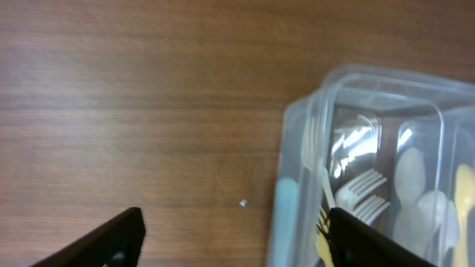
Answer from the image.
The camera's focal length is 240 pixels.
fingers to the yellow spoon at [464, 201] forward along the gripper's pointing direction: 5.6 in.
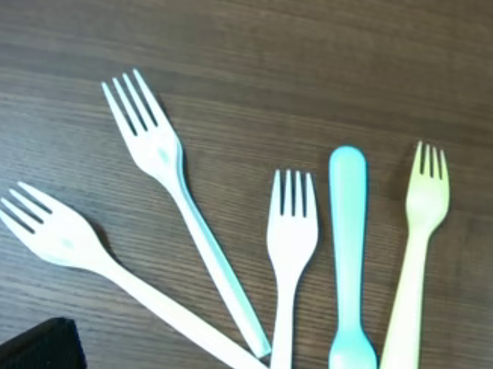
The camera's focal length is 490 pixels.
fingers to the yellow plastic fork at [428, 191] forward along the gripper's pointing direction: 7.1 in.
